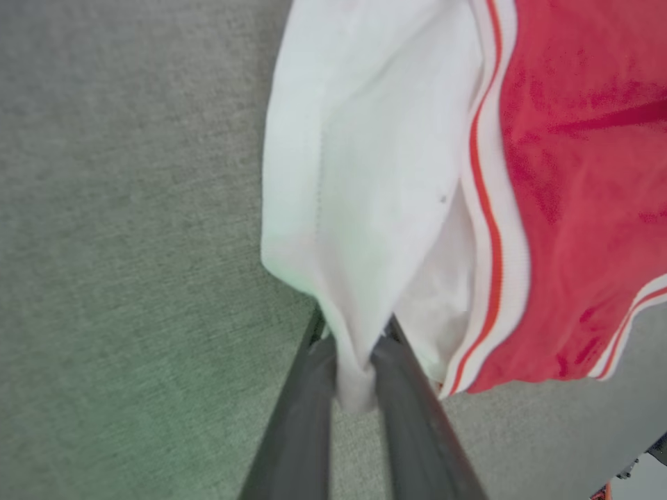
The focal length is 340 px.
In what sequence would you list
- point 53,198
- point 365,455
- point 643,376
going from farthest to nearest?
point 643,376
point 365,455
point 53,198

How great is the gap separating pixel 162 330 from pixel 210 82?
84 millimetres

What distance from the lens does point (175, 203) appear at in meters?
0.11

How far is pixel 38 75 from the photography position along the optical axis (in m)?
0.10

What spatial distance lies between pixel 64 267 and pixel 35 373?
3.5 cm

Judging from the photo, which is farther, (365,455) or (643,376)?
(643,376)

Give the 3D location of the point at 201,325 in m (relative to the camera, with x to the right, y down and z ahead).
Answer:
(-0.045, 0.026, 0.120)

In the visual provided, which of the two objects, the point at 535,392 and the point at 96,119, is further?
the point at 535,392

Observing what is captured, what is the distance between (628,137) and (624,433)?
17.9 cm

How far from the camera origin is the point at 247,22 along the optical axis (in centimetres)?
11.4

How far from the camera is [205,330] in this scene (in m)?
0.12

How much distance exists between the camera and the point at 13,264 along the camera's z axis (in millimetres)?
107

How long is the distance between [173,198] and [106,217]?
2.0 cm

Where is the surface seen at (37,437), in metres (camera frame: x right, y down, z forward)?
(-0.096, 0.061, 0.113)

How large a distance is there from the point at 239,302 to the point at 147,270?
0.101 ft

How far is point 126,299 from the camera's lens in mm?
114

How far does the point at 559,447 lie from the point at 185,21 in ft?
0.85

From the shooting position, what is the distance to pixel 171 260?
116 mm

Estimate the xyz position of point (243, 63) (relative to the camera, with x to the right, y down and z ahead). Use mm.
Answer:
(-30, -63, 115)

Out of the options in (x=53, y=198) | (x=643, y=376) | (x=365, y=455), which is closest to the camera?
(x=53, y=198)

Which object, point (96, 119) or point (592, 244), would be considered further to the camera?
point (592, 244)

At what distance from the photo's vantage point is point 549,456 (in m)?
0.18

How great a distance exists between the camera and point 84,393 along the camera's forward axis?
0.12m
